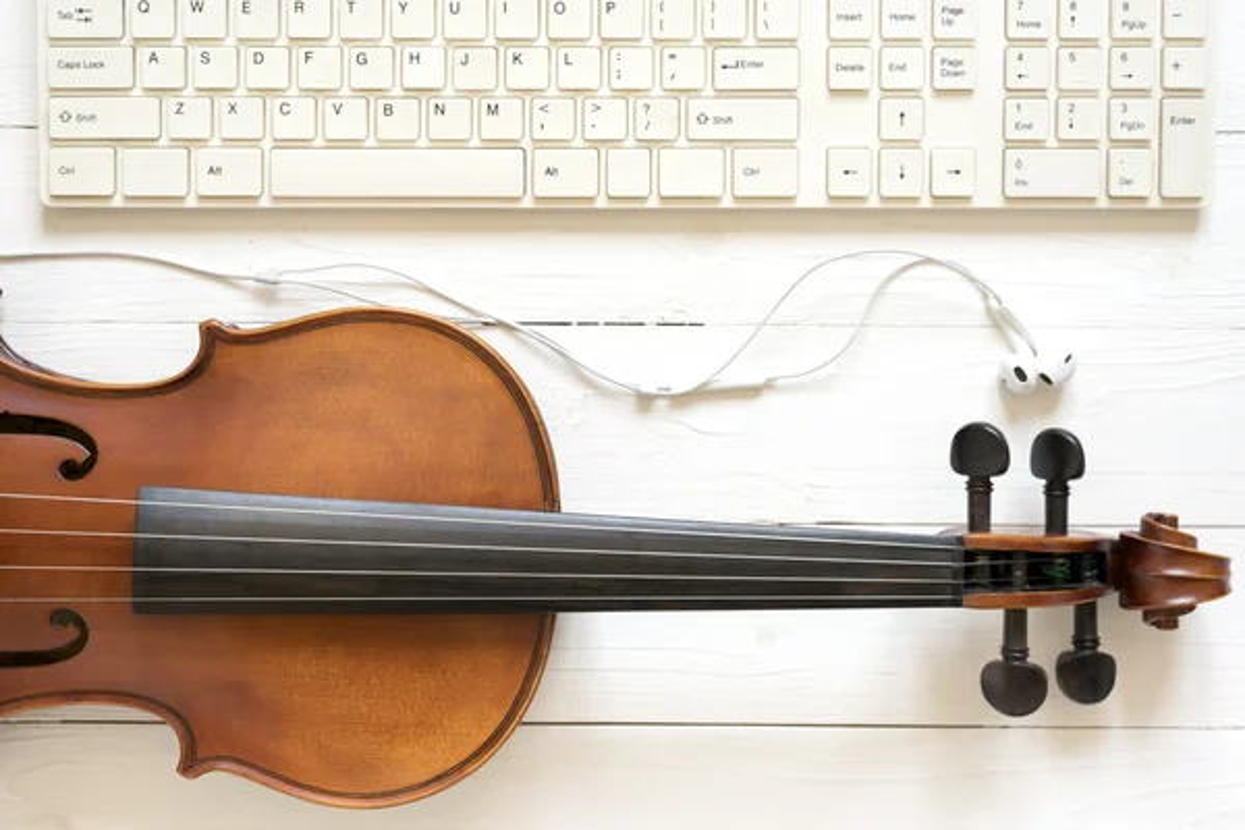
- does the shift key at (104, 119) sit further than 0.9 m away from the lens
Yes or no?
- no
- The space bar key at (397, 173): more than 0.37 m from the lens or not? Yes or no?
- yes
- Let me know the depth of the violin neck.
- around 0.523 m
- Checking: how far is the violin tuning peg at (1015, 671) from my camera right now?
- around 0.552 m
- How far does the camera sit from point (360, 561)?
- around 0.522 m
- Are the camera and point (938, 582) separated by more than 0.84 m? Yes or no?
- no
